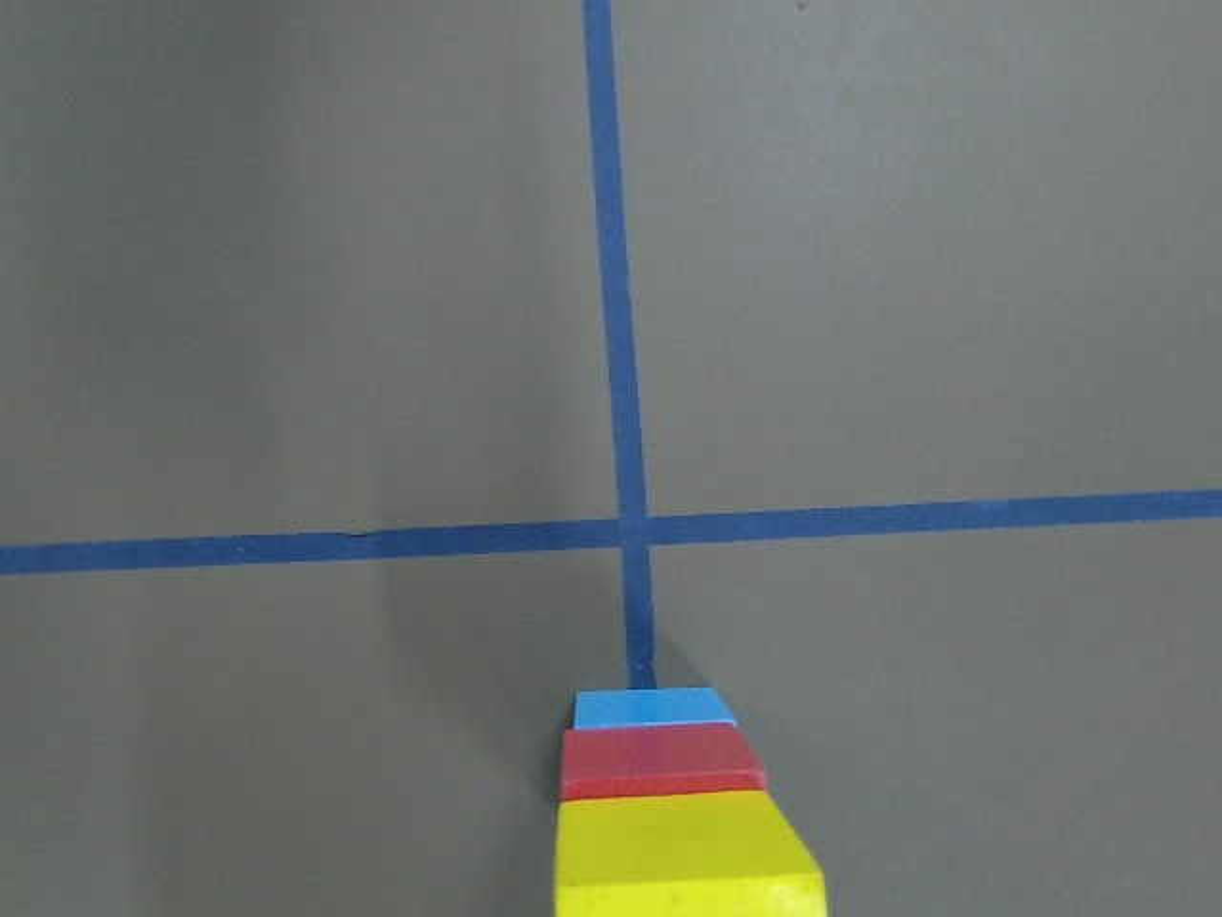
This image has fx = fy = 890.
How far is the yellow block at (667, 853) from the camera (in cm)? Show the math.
True span ~ 5.3 cm
Edges: (558, 853), (808, 853)
Apparent span = 808 - 558 = 250 px
Distance = focal length * true span / apparent span = 890 * 5.3 / 250 = 18.9 cm
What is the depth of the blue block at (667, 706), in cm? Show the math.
True span ~ 4.7 cm
Edges: (574, 710), (723, 704)
Apparent span = sqrt((723 - 574)**2 + (710 - 704)**2) = 149 px
Distance = focal length * true span / apparent span = 890 * 4.7 / 149 = 28.1 cm
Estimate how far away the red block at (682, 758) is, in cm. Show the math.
True span ~ 4.9 cm
Edges: (562, 765), (755, 755)
Apparent span = sqrt((755 - 562)**2 + (765 - 755)**2) = 193 px
Distance = focal length * true span / apparent span = 890 * 4.9 / 193 = 22.6 cm
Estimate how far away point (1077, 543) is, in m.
0.310
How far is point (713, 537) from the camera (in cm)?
31.0
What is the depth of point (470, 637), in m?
0.307
